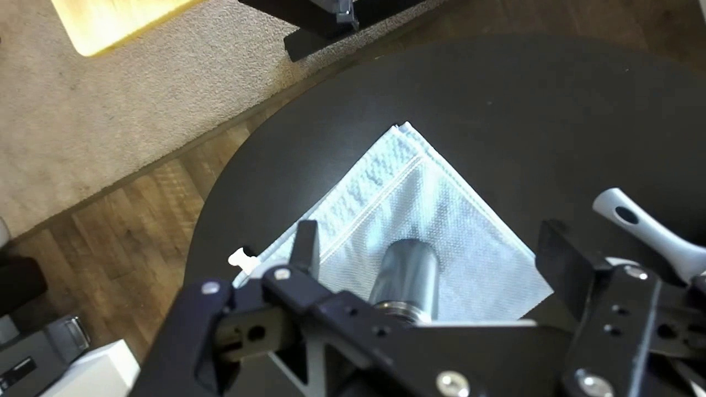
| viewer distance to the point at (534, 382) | 7.9 centimeters. |
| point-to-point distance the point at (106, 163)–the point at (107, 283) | 54.5 centimeters. |
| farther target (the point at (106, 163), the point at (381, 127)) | The point at (106, 163). |
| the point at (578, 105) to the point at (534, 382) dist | 53.5 centimeters. |
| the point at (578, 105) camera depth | 52.4 centimeters. |
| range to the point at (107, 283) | 179.8 centimeters. |
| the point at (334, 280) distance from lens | 65.3 centimeters. |
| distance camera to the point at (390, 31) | 126.4 centimeters. |
